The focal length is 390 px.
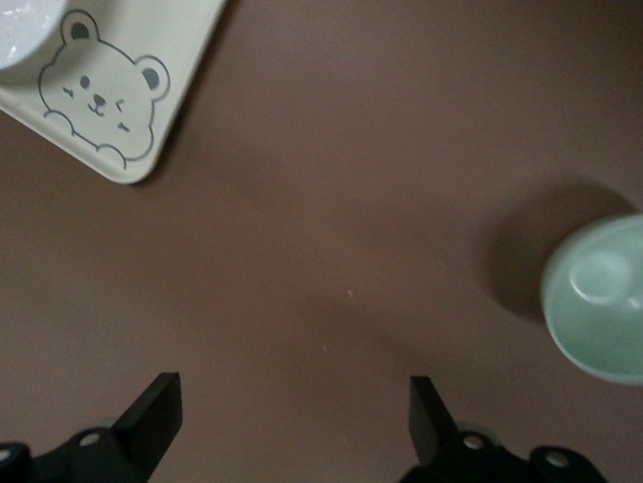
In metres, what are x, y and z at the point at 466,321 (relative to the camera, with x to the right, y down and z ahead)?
(0.121, 0.066, 0.329)

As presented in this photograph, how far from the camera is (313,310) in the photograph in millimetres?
351

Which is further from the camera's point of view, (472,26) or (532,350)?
(532,350)

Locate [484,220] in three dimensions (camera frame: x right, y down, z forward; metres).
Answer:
(0.125, -0.017, 0.302)

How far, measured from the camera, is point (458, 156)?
0.293m

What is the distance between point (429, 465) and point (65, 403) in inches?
19.25

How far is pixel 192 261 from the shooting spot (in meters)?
0.358

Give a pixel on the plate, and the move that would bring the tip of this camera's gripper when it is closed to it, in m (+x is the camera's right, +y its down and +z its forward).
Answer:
(19, 30), offset (-0.241, -0.235, 0.156)

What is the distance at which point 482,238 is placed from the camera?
12.07 inches

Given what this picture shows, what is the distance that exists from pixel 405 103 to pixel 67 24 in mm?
281

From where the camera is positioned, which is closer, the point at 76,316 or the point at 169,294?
the point at 169,294

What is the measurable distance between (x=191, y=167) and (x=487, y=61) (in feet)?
0.805

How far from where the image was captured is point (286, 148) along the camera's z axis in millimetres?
314

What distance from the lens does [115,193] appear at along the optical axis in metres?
0.353

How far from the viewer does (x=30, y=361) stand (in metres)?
0.430

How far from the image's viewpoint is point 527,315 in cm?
31.8

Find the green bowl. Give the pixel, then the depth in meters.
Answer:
(602,302), 0.292 meters

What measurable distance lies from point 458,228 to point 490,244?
0.028 meters

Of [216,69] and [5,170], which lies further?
[5,170]
